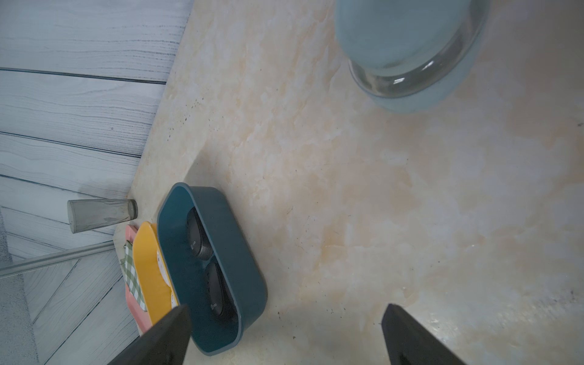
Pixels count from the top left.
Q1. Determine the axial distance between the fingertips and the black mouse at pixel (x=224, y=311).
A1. About 0.157 metres along the axis.

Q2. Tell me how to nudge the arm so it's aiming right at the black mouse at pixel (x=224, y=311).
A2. Go 0.107 metres left and 0.225 metres down.

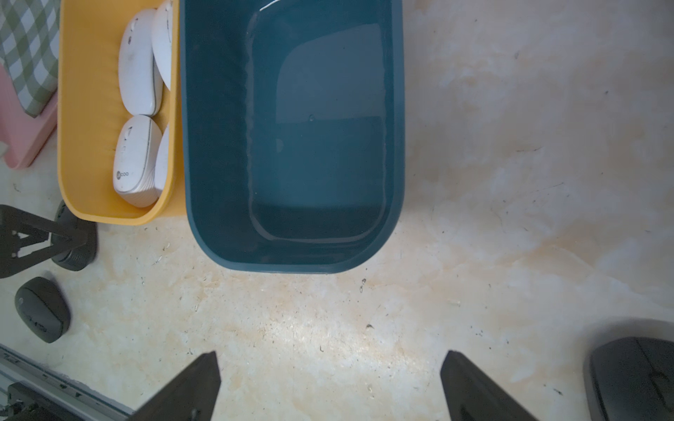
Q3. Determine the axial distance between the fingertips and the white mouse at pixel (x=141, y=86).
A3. About 0.222 metres along the axis.

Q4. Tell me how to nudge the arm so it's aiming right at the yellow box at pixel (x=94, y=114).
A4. Go 0.257 metres left and 0.071 metres up.

